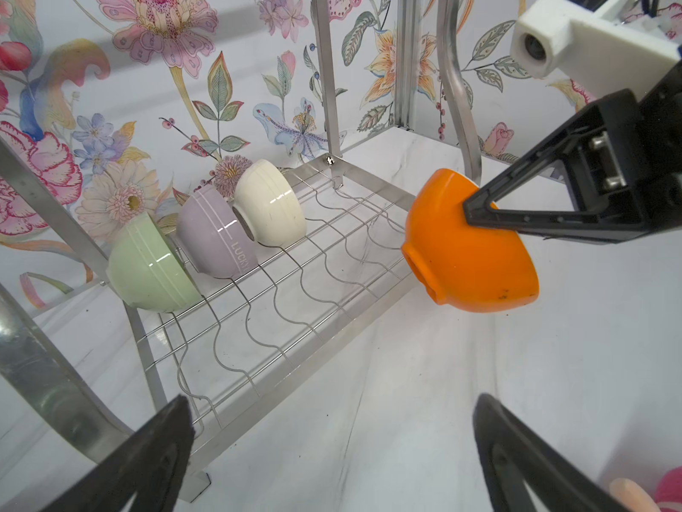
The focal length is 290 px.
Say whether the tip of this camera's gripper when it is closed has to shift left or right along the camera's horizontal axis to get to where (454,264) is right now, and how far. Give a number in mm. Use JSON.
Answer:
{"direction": "right", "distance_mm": 82}

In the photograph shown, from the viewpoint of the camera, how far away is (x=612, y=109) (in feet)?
0.472

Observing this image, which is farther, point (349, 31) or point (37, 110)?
point (349, 31)

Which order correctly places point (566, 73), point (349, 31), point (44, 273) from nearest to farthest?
point (566, 73)
point (44, 273)
point (349, 31)

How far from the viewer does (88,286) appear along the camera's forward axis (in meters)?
0.475

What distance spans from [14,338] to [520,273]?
0.954ft

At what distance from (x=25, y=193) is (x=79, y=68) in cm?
20.5

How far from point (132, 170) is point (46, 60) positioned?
0.504ft

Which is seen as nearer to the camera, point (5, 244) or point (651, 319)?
point (651, 319)

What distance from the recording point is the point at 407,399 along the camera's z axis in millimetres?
293

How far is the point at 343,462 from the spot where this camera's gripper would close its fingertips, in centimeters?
20.9

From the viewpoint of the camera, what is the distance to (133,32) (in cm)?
38.6

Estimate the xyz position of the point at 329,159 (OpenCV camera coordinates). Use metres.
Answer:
(-0.022, -0.164, 0.516)

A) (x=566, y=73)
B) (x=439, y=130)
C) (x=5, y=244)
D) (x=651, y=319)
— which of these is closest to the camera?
(x=566, y=73)

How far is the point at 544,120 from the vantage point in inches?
21.46

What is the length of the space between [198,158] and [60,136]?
0.607 ft

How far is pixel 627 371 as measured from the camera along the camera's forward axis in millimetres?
291

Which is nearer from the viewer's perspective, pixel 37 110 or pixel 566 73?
pixel 566 73

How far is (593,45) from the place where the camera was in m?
0.158

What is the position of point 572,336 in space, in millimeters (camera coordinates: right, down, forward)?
(251, 81, 320)

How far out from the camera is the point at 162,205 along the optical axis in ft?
1.667

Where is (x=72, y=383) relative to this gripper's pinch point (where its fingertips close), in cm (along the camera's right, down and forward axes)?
(-14.5, 1.7, 6.1)

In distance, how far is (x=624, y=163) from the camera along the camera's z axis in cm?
14.1

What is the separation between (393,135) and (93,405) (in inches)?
27.11

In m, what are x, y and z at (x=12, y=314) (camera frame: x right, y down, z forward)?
(-0.168, 0.028, 0.142)

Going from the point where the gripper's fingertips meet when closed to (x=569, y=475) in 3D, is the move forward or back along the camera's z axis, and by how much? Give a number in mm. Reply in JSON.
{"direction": "back", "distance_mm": 31}

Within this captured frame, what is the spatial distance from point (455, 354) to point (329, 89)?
0.390 m
